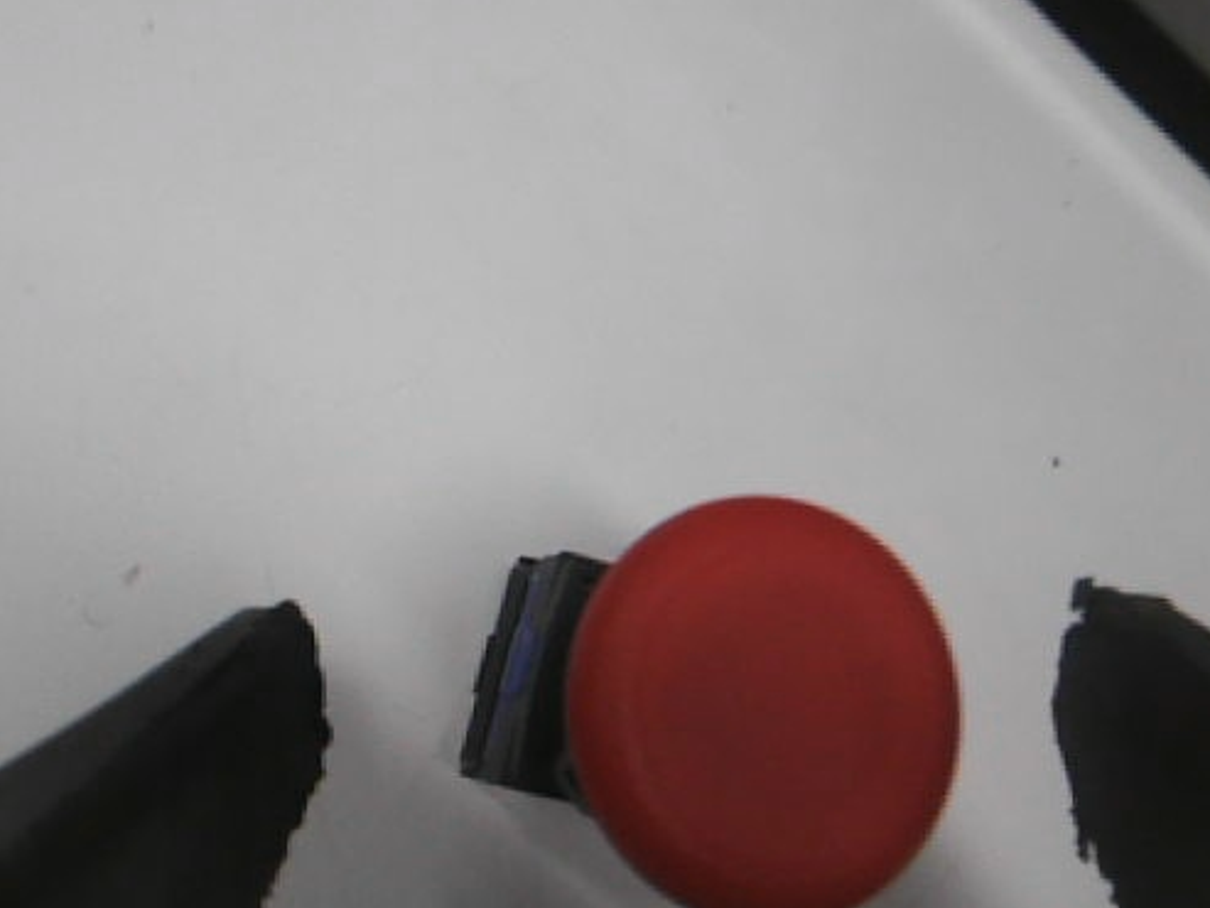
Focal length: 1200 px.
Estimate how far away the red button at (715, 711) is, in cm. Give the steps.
Real span ≈ 3.7 cm
Edges: (570, 711), (958, 711)
Apparent span = 958 - 570 = 388 px
Distance from the camera = focal length * real span / apparent span = 1200 * 3.7 / 388 = 11.4 cm
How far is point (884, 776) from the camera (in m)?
0.11
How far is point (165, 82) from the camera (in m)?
0.18
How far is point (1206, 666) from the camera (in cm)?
9.4
